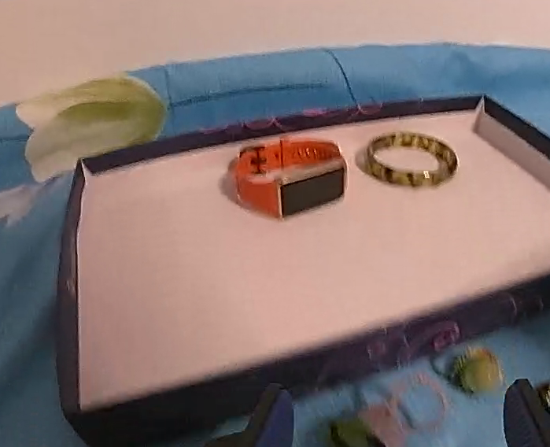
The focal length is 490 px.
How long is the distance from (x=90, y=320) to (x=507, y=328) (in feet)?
0.61

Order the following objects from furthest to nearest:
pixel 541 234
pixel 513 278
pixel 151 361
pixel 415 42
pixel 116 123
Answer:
1. pixel 415 42
2. pixel 116 123
3. pixel 541 234
4. pixel 513 278
5. pixel 151 361

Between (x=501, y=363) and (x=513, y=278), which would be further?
(x=513, y=278)

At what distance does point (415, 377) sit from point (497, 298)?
46 mm

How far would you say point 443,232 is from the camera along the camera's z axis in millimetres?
252

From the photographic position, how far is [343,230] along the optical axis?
25.7 centimetres

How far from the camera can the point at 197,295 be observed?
0.22 meters

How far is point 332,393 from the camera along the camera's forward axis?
0.582 ft

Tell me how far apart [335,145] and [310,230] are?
0.240 feet

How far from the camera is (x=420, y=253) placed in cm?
23.9

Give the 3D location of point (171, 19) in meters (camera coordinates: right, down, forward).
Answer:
(-0.090, -0.162, 0.361)

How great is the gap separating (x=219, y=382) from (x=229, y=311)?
6.3 cm

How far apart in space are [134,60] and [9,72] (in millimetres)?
110

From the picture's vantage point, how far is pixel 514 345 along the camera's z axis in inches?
7.35

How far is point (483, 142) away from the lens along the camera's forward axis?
1.126 feet

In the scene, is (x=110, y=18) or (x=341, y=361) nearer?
(x=341, y=361)

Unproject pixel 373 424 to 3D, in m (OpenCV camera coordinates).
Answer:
(0.033, 0.073, 0.162)

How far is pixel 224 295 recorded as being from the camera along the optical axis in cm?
22.3

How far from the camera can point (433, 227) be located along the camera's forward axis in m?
0.26

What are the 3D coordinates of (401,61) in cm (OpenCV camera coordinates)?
(10.5, -14.4, 40.1)

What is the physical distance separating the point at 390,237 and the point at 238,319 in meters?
0.09

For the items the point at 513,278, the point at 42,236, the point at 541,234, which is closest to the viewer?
the point at 513,278
